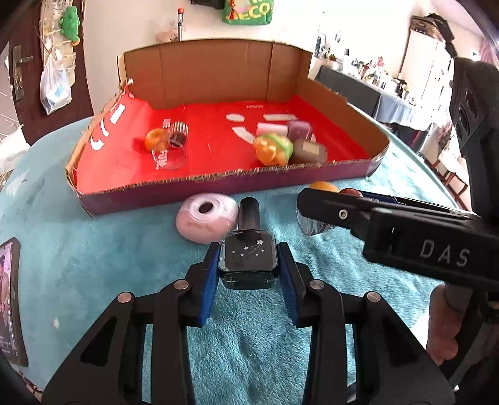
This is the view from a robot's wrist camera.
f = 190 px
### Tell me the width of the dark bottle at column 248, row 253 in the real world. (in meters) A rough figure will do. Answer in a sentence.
The dark bottle at column 248, row 253 measures 0.03 m across.

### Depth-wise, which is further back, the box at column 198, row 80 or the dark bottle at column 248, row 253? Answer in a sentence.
Checking the box at column 198, row 80 against the dark bottle at column 248, row 253, the farther from the camera turns out to be the box.

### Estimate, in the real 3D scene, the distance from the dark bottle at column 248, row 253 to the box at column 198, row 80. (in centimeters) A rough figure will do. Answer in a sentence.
The dark bottle at column 248, row 253 and the box at column 198, row 80 sit about 34 cm from each other.

